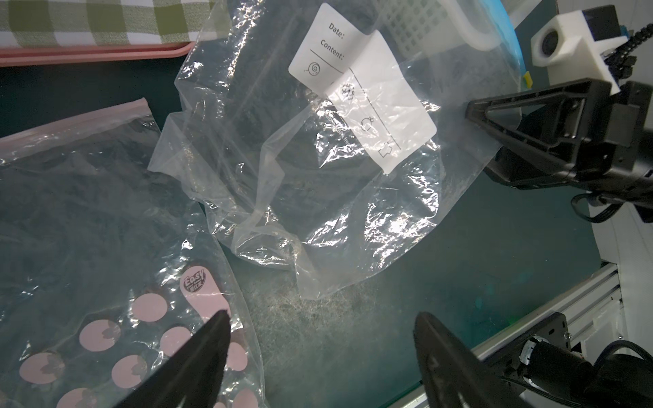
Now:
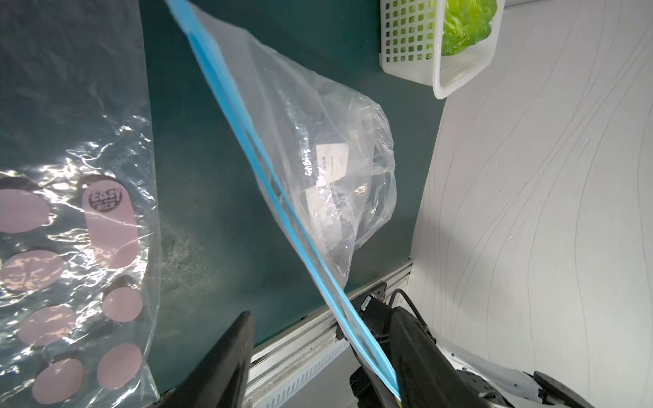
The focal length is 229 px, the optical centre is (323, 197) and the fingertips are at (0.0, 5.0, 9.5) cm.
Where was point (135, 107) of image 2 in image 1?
[189, 208]
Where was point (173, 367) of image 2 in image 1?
out of view
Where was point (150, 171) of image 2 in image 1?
[216, 247]
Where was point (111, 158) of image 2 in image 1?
[189, 250]
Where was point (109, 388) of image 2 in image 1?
out of view
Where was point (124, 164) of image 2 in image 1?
[199, 250]
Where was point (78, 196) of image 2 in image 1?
[179, 284]
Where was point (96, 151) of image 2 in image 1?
[178, 250]
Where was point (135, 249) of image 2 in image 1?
[227, 310]
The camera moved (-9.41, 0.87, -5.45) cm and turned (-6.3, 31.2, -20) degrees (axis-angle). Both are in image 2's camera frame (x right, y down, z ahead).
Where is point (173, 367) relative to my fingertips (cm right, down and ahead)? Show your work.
Same point in image 1: out of view, so can't triangulate
Depth by eye ≈ 22.9 cm
Right of the camera ≈ -15.0 cm
Down from the camera ≈ 16.0 cm
From the fingertips = (right, down, depth) - fingertips = (-15.0, 16.0, 22.9) - (0.0, 5.0, 9.5) = (-15.0, 11.0, 13.4) cm
Would closing now pinch that exact spot? no
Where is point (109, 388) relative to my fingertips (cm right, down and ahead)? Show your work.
Same point in image 1: out of view, so can't triangulate
Depth by eye ≈ 18.9 cm
Right of the camera ≈ -17.7 cm
Down from the camera ≈ 14.9 cm
From the fingertips = (right, down, depth) - fingertips = (-17.7, 14.9, 18.9) - (0.0, 5.0, 9.5) = (-17.7, 9.9, 9.4) cm
Would closing now pinch that exact spot? no
